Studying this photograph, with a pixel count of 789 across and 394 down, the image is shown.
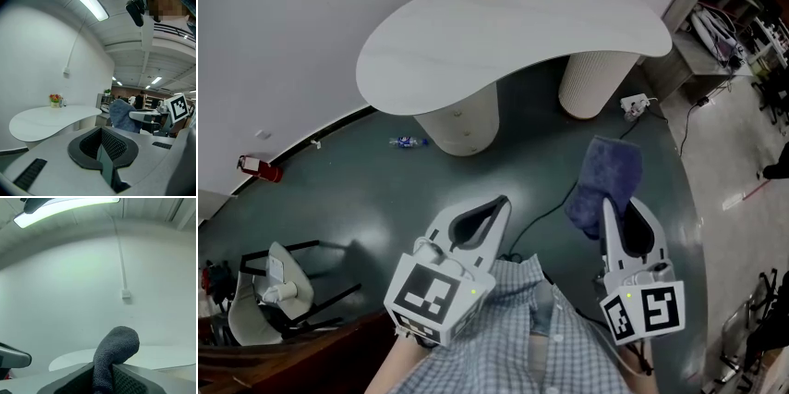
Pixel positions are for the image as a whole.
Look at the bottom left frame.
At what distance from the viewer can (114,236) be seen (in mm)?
1310

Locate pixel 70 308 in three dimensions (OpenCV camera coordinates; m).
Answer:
(-0.331, 0.150, 1.161)

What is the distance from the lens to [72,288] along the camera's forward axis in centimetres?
122.1

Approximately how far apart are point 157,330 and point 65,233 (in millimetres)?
1923

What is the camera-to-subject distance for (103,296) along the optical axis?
1.130 meters

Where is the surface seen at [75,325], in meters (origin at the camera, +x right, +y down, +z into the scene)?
(-0.264, 0.345, 1.101)

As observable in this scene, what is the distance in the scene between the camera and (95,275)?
1.208 m

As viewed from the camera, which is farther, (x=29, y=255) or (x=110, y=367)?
(x=29, y=255)

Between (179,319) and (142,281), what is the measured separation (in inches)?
25.53

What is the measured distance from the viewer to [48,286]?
1289 millimetres

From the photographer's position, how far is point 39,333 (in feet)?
3.788

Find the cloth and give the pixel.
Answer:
[117,341]

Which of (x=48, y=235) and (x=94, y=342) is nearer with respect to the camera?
(x=94, y=342)

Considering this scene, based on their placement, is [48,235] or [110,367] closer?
[110,367]

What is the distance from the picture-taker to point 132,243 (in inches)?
48.86

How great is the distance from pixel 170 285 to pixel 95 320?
1009mm

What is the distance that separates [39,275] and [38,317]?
615 mm

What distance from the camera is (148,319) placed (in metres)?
0.989
